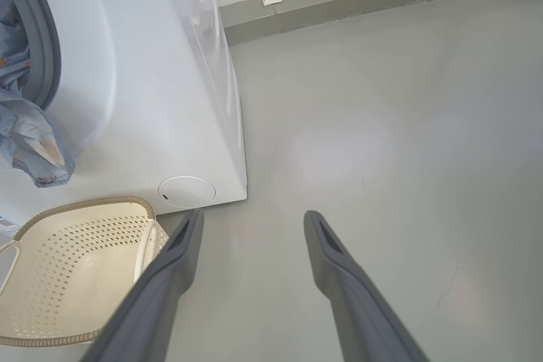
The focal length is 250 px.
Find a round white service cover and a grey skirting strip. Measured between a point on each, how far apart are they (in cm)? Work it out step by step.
Round white service cover: at (187, 192), depth: about 48.0 cm
Grey skirting strip: at (328, 14), depth: about 85.1 cm
Difference across the image: about 70.6 cm
Depth difference = 85.1 - 48.0 = 37.1 cm
Distance = sqrt(difference across the image^2 + depth difference^2) = sqrt(70.6^2 + 37.1^2) = 79.8 cm
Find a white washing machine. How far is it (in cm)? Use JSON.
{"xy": [148, 109], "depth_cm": 32.6}
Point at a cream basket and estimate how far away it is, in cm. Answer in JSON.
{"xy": [71, 269], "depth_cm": 50.4}
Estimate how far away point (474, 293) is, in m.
0.350
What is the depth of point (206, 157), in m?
0.407
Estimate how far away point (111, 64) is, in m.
0.279
